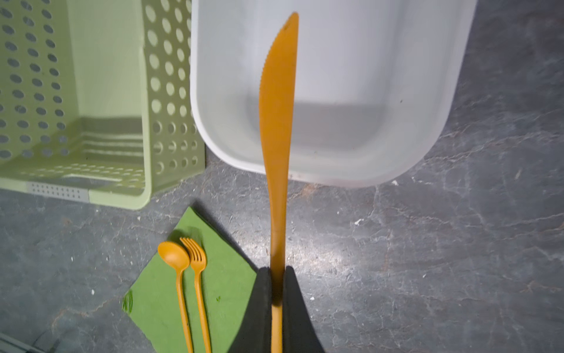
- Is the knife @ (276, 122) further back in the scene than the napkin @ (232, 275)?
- no
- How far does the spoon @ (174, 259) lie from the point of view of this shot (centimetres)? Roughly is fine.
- roughly 24 cm
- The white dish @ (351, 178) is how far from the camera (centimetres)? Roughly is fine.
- roughly 13 cm
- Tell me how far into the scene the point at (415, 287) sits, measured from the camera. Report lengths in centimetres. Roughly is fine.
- roughly 19 cm
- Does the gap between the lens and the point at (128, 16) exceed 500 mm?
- no
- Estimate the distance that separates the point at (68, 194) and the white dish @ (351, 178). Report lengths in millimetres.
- roughly 231 mm
